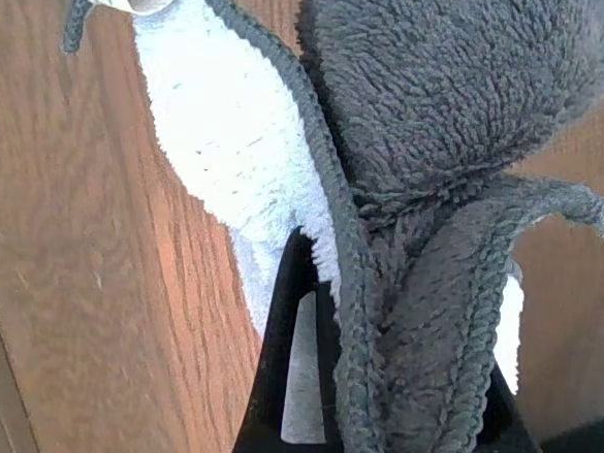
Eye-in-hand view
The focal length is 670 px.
Checking: how far is point (58, 280) from my camera right now? (in mm) No need to be exact.
Answer: 510
What's the distance between point (87, 262) and point (6, 139)? (in mm) No need to be exact.
Answer: 104
Does point (6, 139) fall at a range of less than 1000 mm from the camera?
Answer: Yep
How much extra depth does point (87, 262) have over point (9, 42)? (in mm) No need to be exact.
Answer: 73
Need depth of point (158, 234) from the camera. (in mm) No need to be exact.
Answer: 493
What depth would a depth sensor at the camera report for point (157, 295)? (in mm) No need to be exact.
Answer: 517
How far is point (139, 192) from me, looking through this camera? (in mm) No need to be exact.
Answer: 478
